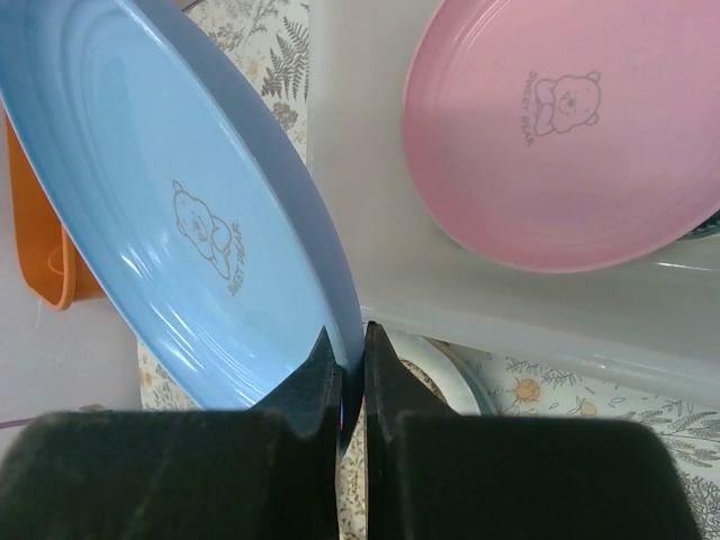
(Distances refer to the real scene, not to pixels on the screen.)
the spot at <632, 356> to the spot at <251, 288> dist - 16.1 centimetres
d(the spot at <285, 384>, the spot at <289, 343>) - 8.4 centimetres
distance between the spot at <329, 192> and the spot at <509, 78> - 13.3 centimetres
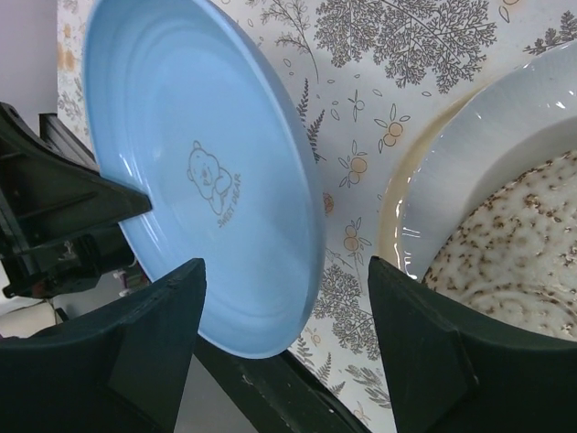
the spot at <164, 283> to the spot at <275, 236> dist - 7.4 centimetres
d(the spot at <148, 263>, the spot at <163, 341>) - 18.1 centimetres
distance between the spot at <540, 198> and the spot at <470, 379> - 13.7 centimetres
